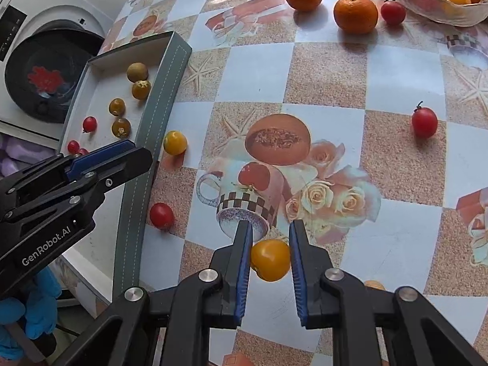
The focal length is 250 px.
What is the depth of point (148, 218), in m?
0.222
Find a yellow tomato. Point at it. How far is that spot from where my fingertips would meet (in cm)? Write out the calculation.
Where the fingertips would meet: at (271, 234), depth ~ 12.9 cm
Yellow tomato: at (174, 143), depth ~ 20.9 cm
Forward = object depth - fingertip depth = 20.9 - 12.9 = 8.0 cm
Right of the fingertips ~ -8.6 cm
Down from the fingertips ~ -5.7 cm
Total distance = sqrt(forward**2 + right**2 + down**2) = sqrt(8.0**2 + (-8.6)**2 + (-5.7)**2) = 13.1 cm
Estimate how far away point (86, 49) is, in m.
0.495
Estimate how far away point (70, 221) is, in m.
0.088
